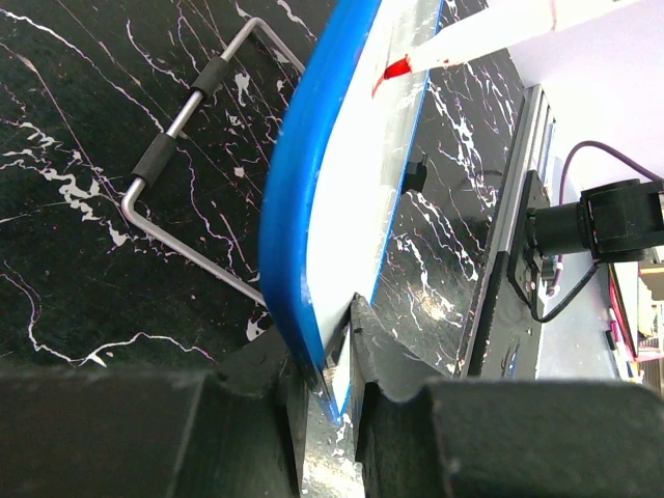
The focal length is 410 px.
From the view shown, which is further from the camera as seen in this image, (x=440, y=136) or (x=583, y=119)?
(x=583, y=119)

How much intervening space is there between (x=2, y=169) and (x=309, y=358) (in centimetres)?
14.7

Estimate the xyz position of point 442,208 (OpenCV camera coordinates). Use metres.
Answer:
(0.104, -0.043, 0.387)

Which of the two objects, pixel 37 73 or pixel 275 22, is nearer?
pixel 37 73

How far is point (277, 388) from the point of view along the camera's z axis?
0.076m

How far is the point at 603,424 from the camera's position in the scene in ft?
0.104

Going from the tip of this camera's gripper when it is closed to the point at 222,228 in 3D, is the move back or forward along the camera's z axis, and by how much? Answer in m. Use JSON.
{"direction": "forward", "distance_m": 0.066}

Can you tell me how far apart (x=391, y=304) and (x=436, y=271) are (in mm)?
75

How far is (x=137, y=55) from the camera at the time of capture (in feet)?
0.643

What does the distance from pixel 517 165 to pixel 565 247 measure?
13.0 cm

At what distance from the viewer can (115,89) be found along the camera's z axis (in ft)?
0.611

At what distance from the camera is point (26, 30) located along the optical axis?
6.47 inches

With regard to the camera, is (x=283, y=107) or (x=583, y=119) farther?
(x=583, y=119)

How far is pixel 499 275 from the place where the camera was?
0.445 metres

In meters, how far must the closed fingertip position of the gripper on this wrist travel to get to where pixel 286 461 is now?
0.067

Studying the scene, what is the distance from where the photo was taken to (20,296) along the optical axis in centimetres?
15.1

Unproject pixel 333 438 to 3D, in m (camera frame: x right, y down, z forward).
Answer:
(0.000, 0.115, 0.250)

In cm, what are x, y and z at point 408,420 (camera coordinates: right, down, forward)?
(0.8, 1.8, 4.4)

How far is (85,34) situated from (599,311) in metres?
0.849

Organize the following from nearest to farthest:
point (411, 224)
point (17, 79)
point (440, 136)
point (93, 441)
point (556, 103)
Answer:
point (93, 441) < point (17, 79) < point (411, 224) < point (440, 136) < point (556, 103)

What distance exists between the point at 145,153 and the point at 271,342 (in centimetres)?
13.5

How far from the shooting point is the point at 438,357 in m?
0.347

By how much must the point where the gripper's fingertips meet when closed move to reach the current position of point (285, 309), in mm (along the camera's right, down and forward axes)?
(-6, -10, -85)

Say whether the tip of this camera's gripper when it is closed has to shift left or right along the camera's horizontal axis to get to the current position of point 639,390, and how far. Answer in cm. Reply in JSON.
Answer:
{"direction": "right", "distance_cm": 2.8}

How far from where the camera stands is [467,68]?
47.6cm

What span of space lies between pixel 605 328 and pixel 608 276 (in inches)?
4.30

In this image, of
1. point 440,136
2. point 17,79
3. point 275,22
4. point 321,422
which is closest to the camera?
point 17,79
